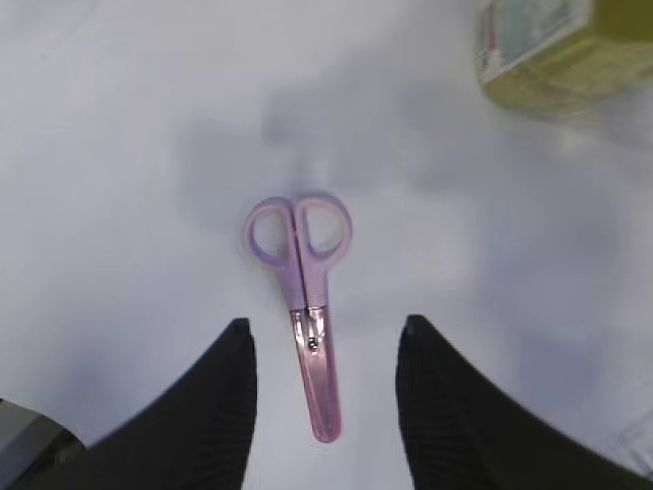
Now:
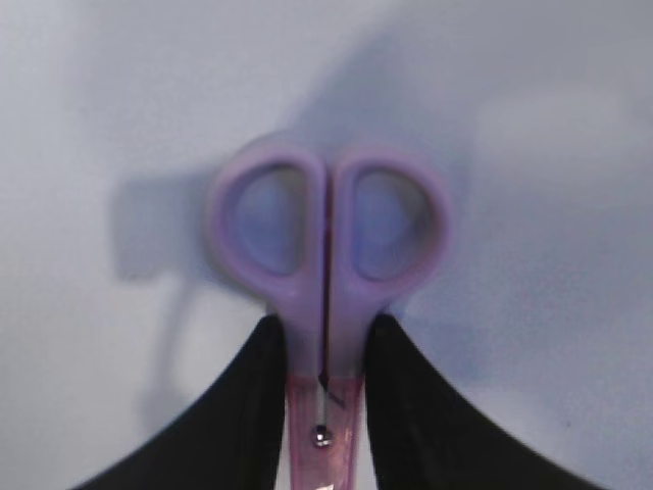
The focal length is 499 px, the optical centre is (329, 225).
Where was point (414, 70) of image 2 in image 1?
[319, 162]
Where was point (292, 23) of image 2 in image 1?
[265, 152]
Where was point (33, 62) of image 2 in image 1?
[156, 187]
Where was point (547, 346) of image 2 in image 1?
[408, 276]
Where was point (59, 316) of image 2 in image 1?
[172, 308]
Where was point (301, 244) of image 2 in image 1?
[284, 245]
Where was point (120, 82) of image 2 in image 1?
[196, 188]
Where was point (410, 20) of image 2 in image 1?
[313, 143]
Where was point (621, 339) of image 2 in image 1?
[441, 265]
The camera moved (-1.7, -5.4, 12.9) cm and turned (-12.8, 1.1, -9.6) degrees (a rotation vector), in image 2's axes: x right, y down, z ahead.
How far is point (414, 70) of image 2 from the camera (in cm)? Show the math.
In image 1: (319, 162)
Lens distortion: small
Without the rotation = (319, 162) rotated by (12.8, -1.1, 9.6) degrees = (330, 42)
Shift in x = 330 - 414 = -84 px
Pixels from centre = 330 - 329 = 1 px
Depth = (focal length × move right - pixels from centre × move ahead) / shift = (499 × (-1.7) - 1 × 12.9) / (-84) = (-848.3 - 12.9) / (-84) = -861.2 / (-84) = 10.3 cm
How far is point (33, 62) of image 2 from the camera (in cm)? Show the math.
In image 1: (156, 187)
Lens distortion: small
Without the rotation = (156, 187) rotated by (12.8, -1.1, 9.6) degrees = (155, 39)
Shift in x = 155 - 33 = 122 px
Pixels from centre = 155 - 329 = -174 px
Depth = (focal length × move right - pixels from centre × move ahead) / shift = (499 × (-1.7) - (-174) × 12.9) / 122 = (-848.3 - (-2244.6)) / 122 = 1396.3 / 122 = 11.4 cm
